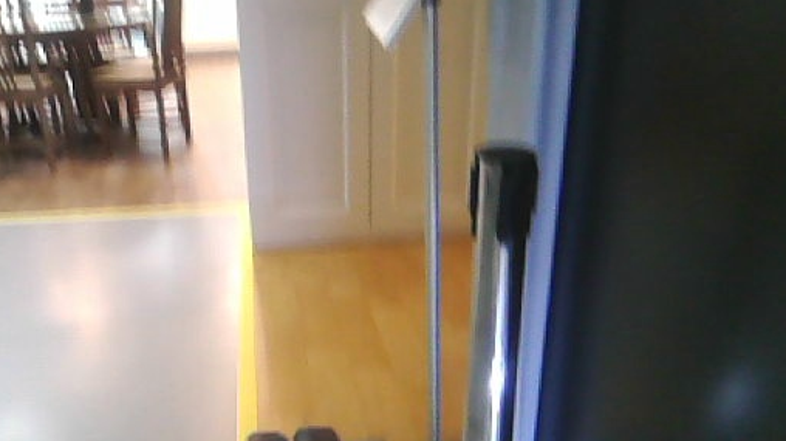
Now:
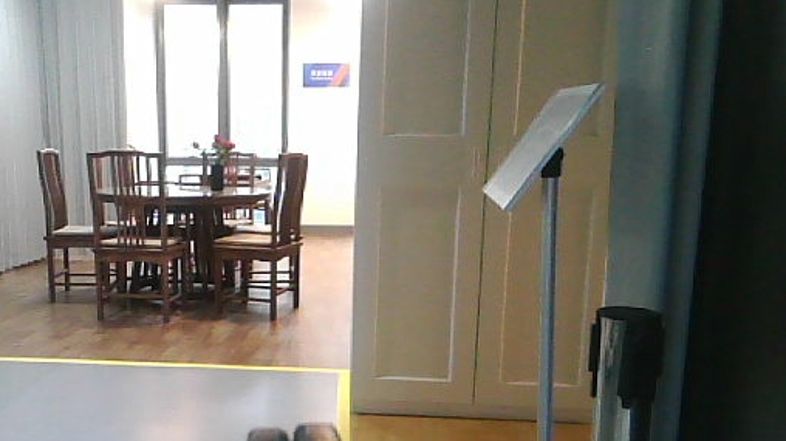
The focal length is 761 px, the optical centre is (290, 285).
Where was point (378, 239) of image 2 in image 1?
[264, 64]
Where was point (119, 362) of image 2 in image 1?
[8, 218]
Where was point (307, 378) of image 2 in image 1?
[208, 223]
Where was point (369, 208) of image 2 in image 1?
[252, 31]
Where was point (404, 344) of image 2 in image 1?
[300, 176]
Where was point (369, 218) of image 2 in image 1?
[253, 42]
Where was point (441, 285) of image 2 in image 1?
[332, 113]
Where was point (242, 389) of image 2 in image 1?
[141, 235]
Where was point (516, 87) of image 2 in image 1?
out of view
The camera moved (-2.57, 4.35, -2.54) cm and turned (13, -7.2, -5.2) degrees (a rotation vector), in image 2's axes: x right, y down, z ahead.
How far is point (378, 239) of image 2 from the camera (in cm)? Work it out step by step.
In image 1: (264, 64)
Lens distortion: small
Corrected for the turn = (264, 64) rotated by (-13, 7.2, 5.2) degrees = (371, 245)
Shift in x = 371 - 378 = -7 px, too small to triangulate
Depth by eye: about 285.6 cm
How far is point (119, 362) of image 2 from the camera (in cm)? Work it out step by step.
In image 1: (8, 218)
Lens distortion: small
Corrected for the turn = (8, 218) rotated by (-13, 7.2, 5.2) degrees = (111, 370)
Shift in x = 111 - 119 = -8 px, too small to triangulate
Depth by eye: about 369.0 cm
